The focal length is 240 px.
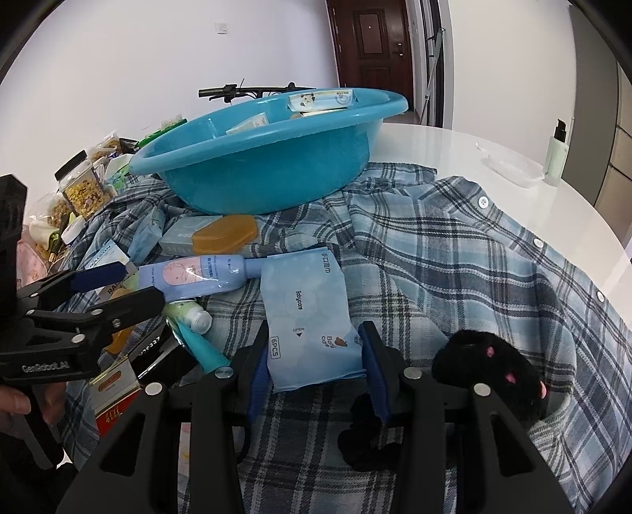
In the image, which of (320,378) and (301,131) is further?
(301,131)

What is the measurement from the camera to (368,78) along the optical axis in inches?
119.30

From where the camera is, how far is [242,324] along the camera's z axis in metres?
0.157

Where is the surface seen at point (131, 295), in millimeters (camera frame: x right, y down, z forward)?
(-107, 19, 112)

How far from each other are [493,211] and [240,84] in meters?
1.568

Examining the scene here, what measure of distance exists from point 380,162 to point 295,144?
0.175 m

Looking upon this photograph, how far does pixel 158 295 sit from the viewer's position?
0.128 m

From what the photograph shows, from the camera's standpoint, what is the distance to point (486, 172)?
27.2 centimetres

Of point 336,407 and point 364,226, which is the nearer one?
point 336,407

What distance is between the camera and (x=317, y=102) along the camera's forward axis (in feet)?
0.763

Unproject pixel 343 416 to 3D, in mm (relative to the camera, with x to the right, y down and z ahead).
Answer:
(15, 78, 106)

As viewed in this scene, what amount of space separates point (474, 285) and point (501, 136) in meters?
1.624

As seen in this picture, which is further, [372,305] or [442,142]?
[442,142]

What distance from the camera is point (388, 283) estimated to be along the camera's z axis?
154 mm

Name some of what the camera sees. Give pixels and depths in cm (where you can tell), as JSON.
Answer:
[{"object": "pump bottle", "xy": [555, 158]}, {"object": "black plush", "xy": [489, 364], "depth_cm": 7.9}, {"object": "pale blue wipes pack", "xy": [308, 312], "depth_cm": 11.6}, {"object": "white table", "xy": [454, 146], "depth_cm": 34.0}]

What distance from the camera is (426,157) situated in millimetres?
311

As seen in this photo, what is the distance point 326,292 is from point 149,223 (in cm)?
21.7

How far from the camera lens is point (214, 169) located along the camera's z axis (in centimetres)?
17.0
